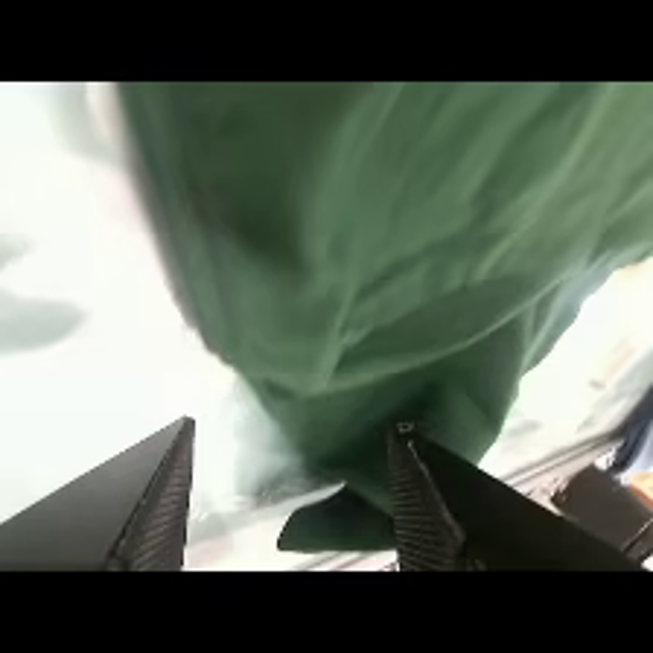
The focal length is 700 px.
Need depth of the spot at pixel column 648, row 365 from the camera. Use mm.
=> 644mm
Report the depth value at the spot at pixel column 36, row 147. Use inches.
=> 5.2in
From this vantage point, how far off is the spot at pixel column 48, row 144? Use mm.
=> 134mm
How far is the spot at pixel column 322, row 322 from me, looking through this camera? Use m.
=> 0.233m
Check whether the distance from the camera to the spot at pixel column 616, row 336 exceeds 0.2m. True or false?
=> True
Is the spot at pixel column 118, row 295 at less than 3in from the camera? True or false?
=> False
